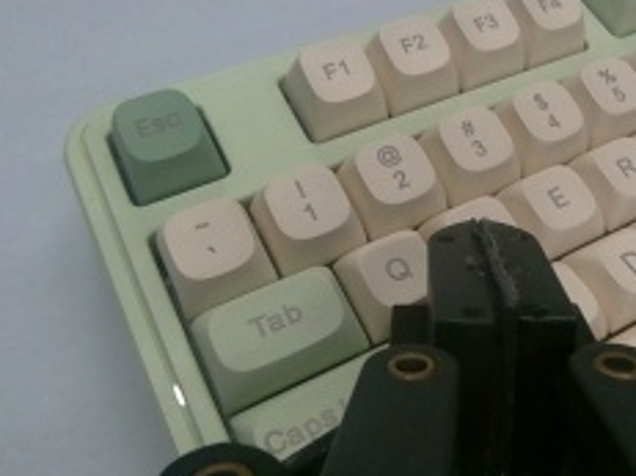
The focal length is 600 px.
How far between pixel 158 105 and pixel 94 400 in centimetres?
6.3

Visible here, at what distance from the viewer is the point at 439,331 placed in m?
0.075

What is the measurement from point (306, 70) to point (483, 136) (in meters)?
0.039

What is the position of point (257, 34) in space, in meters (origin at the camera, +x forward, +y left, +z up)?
(0.195, 0.018, 0.064)

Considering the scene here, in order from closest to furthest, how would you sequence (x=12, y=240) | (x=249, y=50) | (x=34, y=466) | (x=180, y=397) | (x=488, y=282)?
(x=488, y=282), (x=180, y=397), (x=34, y=466), (x=12, y=240), (x=249, y=50)

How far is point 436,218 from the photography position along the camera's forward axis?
117 mm

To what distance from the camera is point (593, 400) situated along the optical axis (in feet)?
0.201

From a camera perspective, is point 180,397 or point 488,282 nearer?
point 488,282

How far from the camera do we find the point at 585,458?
65 millimetres

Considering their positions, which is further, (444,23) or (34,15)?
(34,15)

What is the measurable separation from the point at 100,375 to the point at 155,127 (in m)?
0.055

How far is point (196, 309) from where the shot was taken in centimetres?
11.0

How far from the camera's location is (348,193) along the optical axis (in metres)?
0.120

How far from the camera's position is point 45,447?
0.423 feet

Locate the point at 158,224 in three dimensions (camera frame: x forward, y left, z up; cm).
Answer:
(12.1, 3.0, 0.2)

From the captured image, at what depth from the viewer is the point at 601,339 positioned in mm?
103

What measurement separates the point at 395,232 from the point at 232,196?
3.3cm

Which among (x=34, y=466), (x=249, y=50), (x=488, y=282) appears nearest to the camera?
(x=488, y=282)

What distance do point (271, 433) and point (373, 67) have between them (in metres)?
0.081

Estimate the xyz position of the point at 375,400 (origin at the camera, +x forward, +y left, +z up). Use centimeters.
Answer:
(6.6, -0.7, -1.8)

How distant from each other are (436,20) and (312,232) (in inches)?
2.48

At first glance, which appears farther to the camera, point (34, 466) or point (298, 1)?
point (298, 1)

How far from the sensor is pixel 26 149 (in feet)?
0.566
